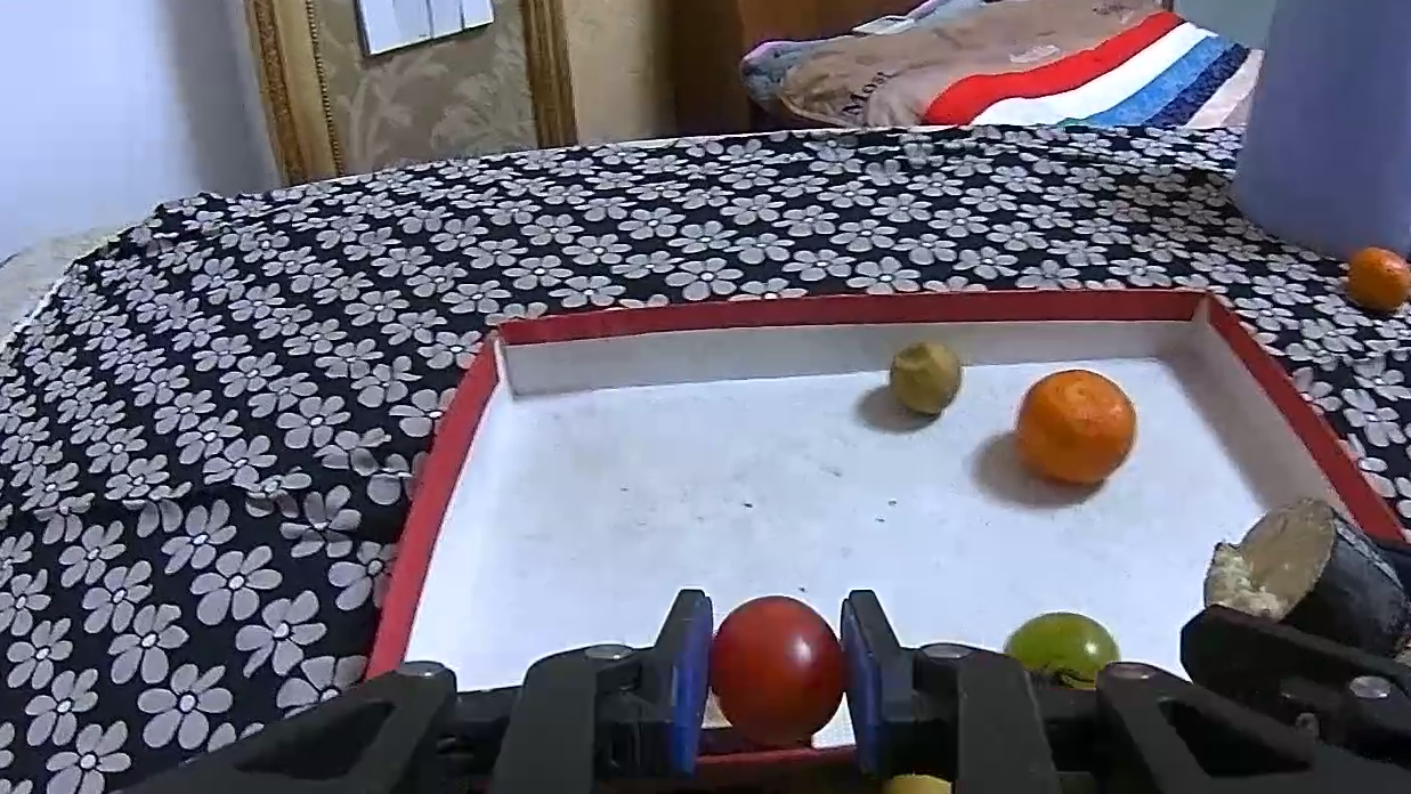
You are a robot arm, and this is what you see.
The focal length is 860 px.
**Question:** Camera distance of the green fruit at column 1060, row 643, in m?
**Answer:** It's about 0.212 meters away.

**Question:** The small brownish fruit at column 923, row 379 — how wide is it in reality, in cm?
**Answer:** It measures about 2.9 centimeters.

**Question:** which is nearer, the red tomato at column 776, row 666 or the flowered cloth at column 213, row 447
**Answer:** The red tomato is nearer.

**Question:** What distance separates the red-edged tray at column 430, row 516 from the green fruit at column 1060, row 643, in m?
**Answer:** approx 0.194 meters

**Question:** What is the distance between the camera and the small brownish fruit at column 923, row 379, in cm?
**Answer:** 32.3 centimeters from the camera.

